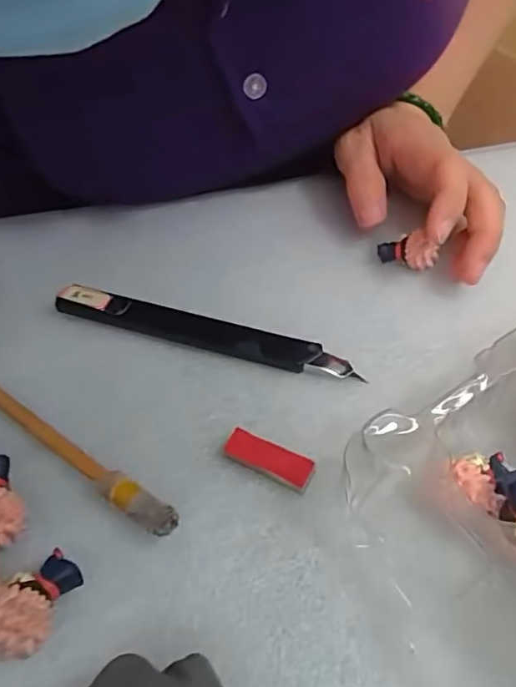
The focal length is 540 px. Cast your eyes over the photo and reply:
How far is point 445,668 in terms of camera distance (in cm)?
15.3

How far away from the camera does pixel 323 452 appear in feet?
0.666

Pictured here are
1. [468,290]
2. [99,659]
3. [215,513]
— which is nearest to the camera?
[99,659]

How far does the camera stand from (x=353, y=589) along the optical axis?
169mm

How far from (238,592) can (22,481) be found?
0.087m

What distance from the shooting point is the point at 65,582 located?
6.39 inches

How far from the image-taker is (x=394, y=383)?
0.229m

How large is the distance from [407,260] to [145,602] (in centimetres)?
19.5

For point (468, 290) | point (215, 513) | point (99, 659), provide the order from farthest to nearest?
point (468, 290) → point (215, 513) → point (99, 659)

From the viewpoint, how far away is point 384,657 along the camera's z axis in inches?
6.16

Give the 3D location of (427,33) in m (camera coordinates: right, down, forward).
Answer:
(0.084, -0.154, 0.267)

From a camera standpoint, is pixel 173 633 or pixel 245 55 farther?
pixel 245 55

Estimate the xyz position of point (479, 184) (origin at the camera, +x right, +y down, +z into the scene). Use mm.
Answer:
(106, -76, 256)

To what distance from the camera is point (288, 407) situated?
21.8cm

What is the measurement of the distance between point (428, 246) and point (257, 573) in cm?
17.6

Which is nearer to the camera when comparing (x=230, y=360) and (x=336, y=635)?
(x=336, y=635)

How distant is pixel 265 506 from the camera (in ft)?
0.624

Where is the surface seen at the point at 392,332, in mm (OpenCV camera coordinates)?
(62, -5, 247)

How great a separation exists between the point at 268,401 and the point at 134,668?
11.1 centimetres

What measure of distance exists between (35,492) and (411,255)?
200 mm

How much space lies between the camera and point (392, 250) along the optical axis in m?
0.275

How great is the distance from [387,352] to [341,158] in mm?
124

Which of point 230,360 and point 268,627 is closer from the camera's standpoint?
point 268,627
